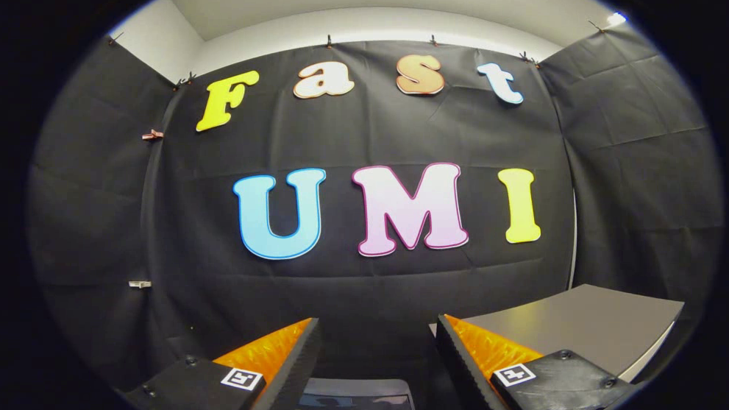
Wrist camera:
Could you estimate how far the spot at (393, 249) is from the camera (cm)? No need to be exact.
Around 73cm.

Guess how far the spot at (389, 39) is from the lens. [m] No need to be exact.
The spot at (389, 39) sits about 0.92m away.

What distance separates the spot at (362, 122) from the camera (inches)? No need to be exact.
Estimated at 32in.

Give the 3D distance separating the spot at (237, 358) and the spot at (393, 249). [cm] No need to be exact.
It's about 67cm.

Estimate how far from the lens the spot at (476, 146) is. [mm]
I'd estimate 800mm.

